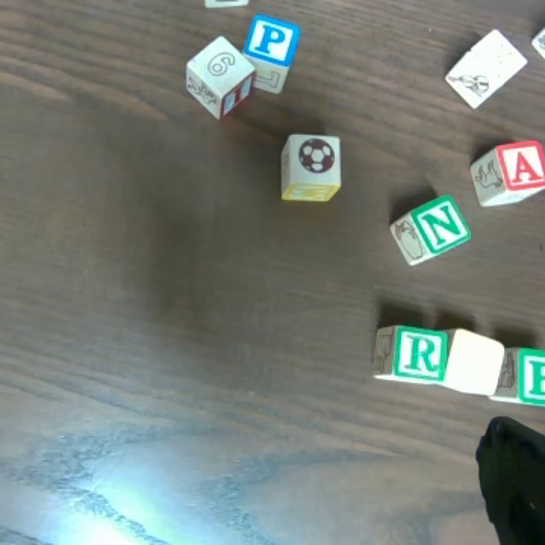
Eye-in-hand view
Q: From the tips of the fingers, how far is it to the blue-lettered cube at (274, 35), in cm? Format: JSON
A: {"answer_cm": 26.9}
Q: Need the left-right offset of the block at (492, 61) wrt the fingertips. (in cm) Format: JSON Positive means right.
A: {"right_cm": 16.4}
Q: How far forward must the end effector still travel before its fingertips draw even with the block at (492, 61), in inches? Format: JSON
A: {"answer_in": 10.4}
